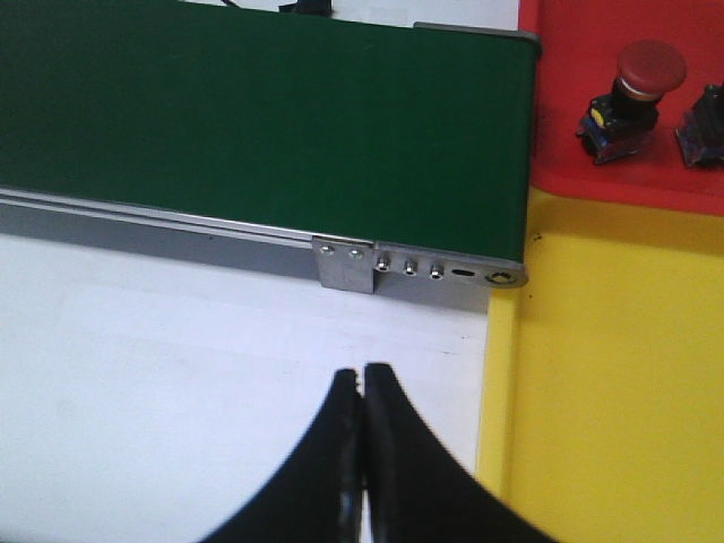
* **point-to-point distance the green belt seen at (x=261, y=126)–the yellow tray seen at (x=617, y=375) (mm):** 248
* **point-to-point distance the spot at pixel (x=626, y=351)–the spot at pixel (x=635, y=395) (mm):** 25
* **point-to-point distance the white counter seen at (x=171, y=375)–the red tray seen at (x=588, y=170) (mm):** 299
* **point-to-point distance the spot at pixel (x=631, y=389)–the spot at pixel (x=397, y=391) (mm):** 268
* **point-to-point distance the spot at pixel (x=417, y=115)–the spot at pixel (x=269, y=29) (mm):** 111
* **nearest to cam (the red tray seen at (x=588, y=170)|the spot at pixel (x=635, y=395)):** spot at pixel (x=635, y=395)
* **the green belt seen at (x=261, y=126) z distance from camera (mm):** 318
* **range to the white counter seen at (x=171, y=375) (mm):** 334
